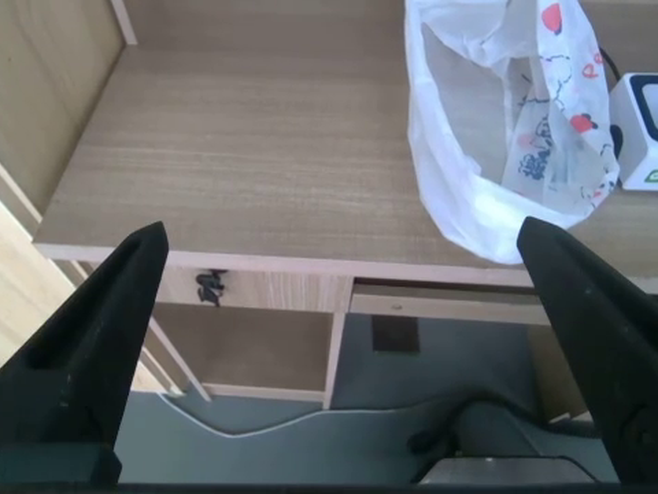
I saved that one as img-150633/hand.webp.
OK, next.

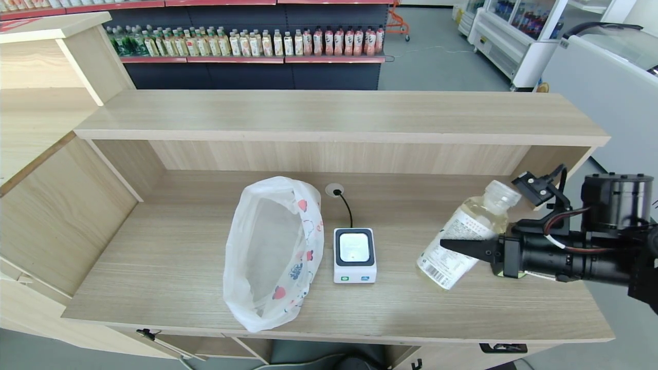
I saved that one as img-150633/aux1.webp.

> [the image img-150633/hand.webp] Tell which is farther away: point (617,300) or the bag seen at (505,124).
the bag seen at (505,124)
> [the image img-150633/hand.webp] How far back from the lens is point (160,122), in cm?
about 51.6 cm
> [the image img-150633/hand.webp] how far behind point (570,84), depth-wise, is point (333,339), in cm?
about 18.0 cm
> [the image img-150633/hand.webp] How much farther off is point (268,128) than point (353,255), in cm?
about 9.4 cm
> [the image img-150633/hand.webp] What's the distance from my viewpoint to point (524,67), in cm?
about 56.9 cm
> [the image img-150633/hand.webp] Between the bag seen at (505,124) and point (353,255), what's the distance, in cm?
about 26.1 cm
